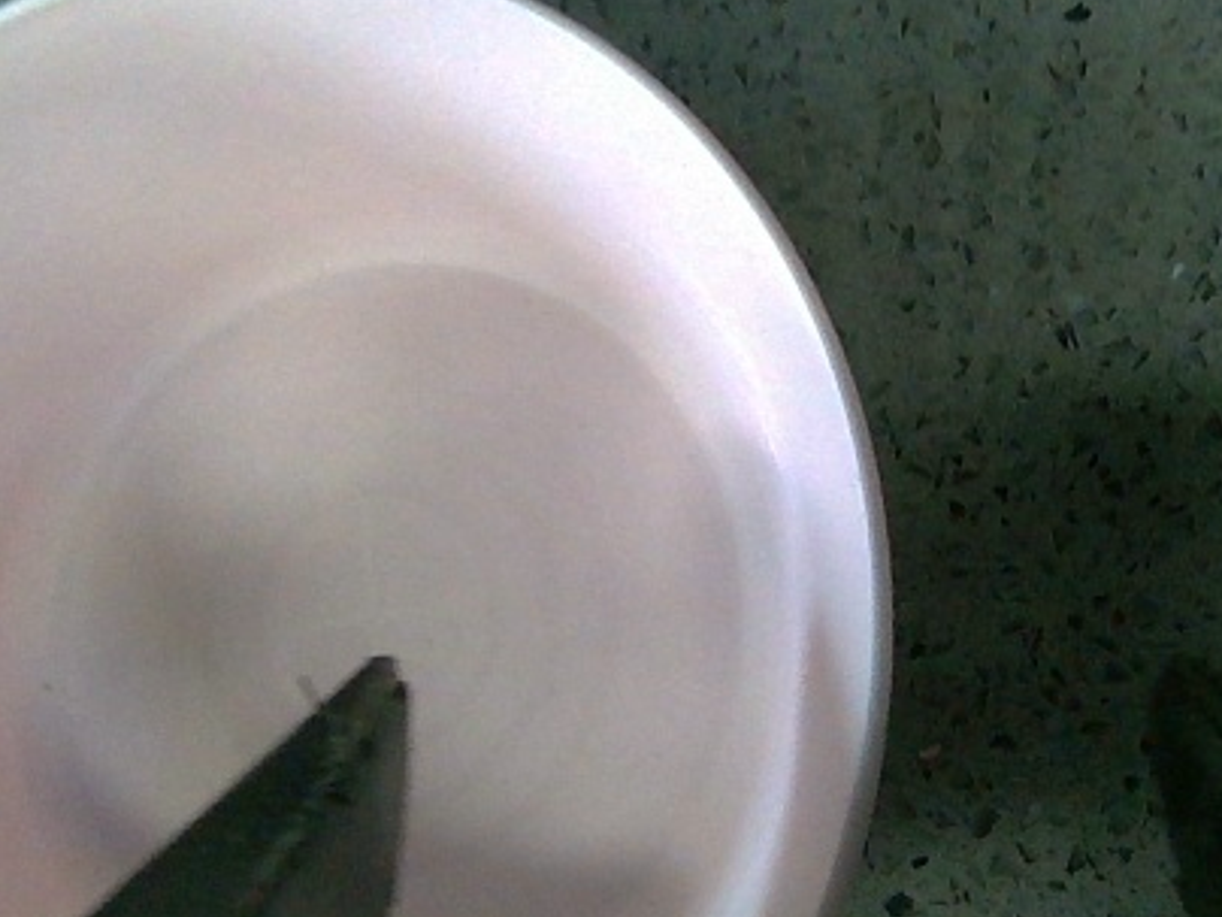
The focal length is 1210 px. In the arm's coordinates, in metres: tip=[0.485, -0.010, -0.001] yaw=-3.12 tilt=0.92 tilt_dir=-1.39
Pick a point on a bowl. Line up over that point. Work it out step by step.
Bowl: pixel (261, 316)
Spot straight below the gripper: (801, 728)
Offset right in the image: about -0.064 m
Offset up in the image: about 0.049 m
Image right, in the arm's axes = (cos(yaw), sin(yaw)) = (cos(-3.12), sin(-3.12)) = (-1.000, -0.022)
Image up, in the arm's axes = (-sin(yaw), cos(yaw)) = (0.022, -1.000)
Move = offset right * image right + offset up * image up = -0.064 * (-1.000, -0.022) + 0.049 * (0.022, -1.000) = (0.065, -0.048) m
Goal = tip + move = (0.485, -0.010) + (0.065, -0.048) = (0.550, -0.058) m
Length of the move = sqrt(0.065^2 + (-0.048)^2) = 0.081 m
Lined up before the move (within 0.02 m)? 0.081 >= 0.02, so no
